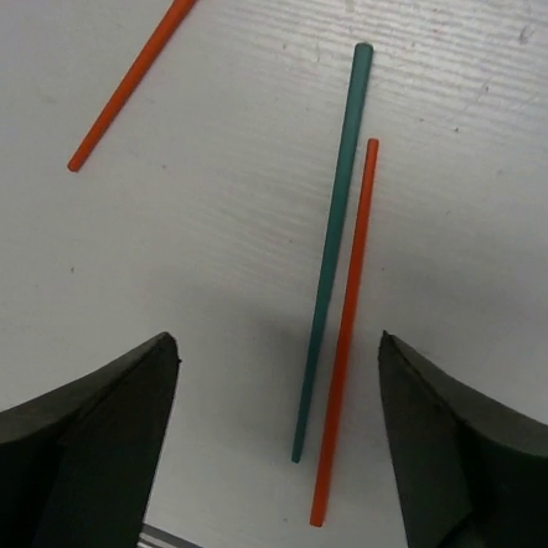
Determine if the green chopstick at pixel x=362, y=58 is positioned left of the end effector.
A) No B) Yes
A)
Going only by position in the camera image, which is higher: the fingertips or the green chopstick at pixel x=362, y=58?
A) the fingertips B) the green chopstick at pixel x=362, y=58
B)
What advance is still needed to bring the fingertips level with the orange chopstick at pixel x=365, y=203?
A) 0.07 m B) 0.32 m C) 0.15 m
A)
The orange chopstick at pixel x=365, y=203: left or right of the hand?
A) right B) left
A)
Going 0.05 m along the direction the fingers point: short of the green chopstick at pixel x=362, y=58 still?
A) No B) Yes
B)
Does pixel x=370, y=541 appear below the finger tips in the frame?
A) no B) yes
B)
